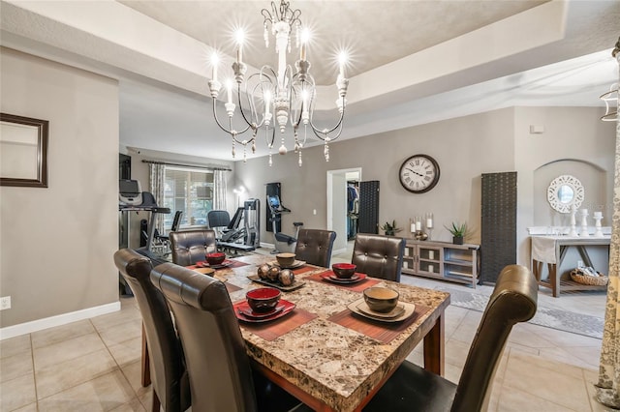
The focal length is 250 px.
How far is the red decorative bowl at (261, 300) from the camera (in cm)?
115.9
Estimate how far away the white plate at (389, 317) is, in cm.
116.6
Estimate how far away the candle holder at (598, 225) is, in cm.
348.4
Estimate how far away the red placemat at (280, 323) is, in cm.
110.2
